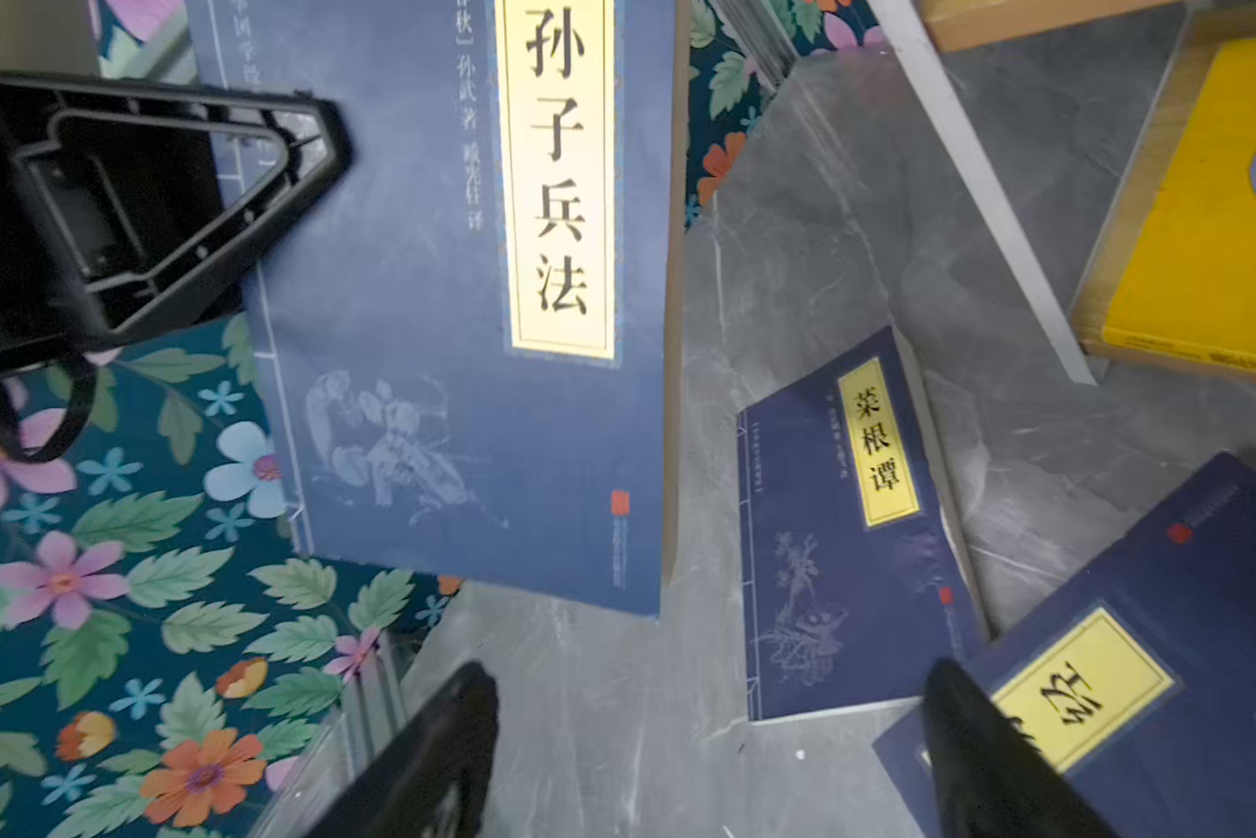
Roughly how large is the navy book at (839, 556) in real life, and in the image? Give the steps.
True size ≈ 17.9 cm
Edge pixels: (800, 379), (873, 705)
Size in the image = sqrt((873 - 800)^2 + (705 - 379)^2) = 334 px
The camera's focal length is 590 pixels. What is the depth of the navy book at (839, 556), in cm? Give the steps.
Distance from the camera = focal length * true size / size in the image = 590 * 17.9 / 334 = 31.6 cm
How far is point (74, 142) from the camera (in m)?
0.149
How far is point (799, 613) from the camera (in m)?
0.323
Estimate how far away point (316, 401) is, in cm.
18.1
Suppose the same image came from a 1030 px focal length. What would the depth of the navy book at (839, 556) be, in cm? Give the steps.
Distance from the camera = focal length * true size / size in the image = 1030 * 17.9 / 334 = 55.2 cm
